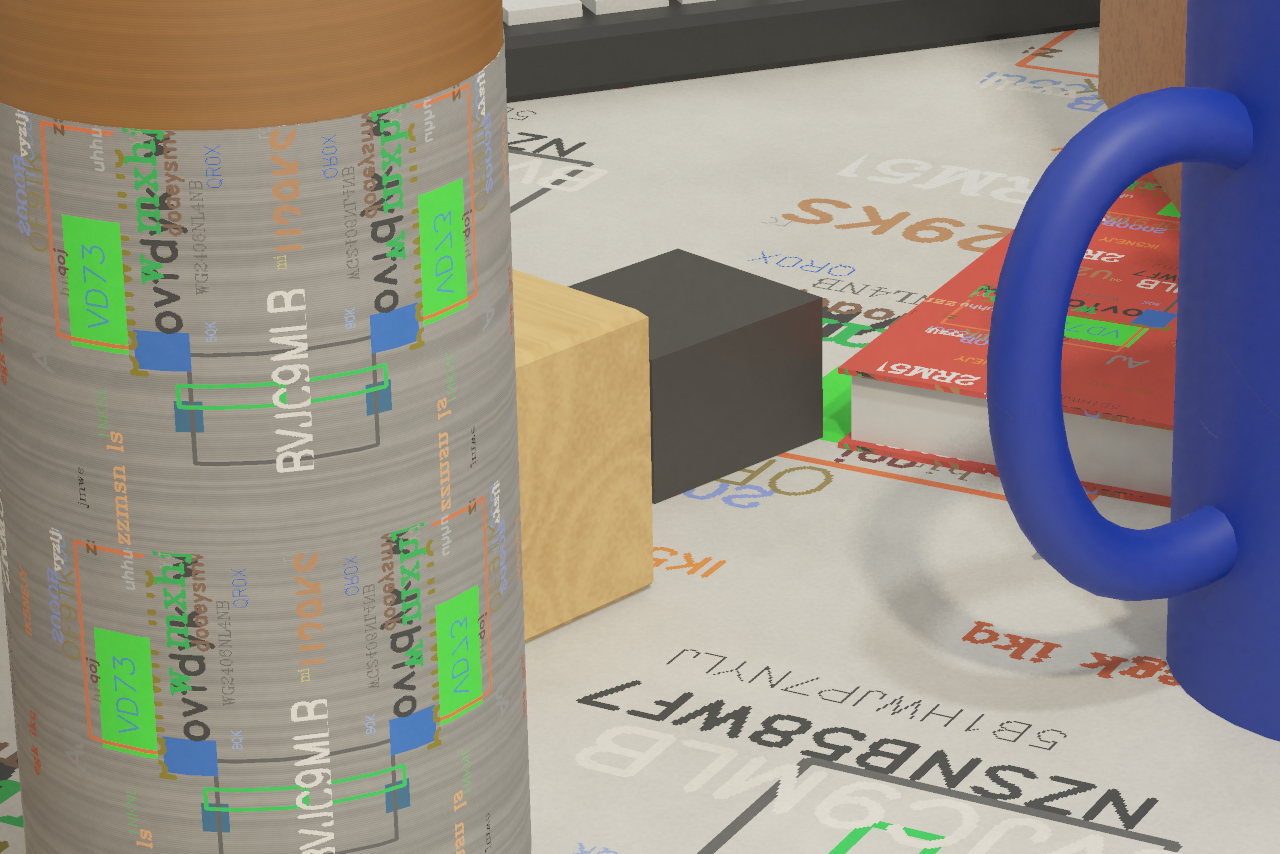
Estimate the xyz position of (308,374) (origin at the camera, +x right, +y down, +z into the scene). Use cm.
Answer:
(-3.7, -0.6, 45.5)

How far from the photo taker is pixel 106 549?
46.6 centimetres

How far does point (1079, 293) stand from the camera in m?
0.690

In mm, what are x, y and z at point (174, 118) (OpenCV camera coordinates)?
(-50, -33, 443)

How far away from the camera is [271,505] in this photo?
0.460 m

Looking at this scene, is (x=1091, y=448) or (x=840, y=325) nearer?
(x=1091, y=448)

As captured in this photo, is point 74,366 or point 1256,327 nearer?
point 74,366

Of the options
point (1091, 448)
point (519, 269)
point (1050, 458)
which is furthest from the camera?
point (519, 269)

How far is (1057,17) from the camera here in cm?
87.3

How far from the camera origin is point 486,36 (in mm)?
461

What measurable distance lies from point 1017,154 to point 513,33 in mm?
109

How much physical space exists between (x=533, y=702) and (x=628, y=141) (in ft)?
0.823

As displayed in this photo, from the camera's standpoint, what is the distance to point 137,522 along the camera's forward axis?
0.463 meters

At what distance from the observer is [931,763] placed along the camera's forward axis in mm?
562

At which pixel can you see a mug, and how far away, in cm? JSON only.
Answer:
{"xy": [1213, 364], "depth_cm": 55.8}

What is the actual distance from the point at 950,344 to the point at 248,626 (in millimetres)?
228

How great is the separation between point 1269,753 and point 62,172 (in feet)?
0.662

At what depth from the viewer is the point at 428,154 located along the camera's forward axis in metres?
0.455
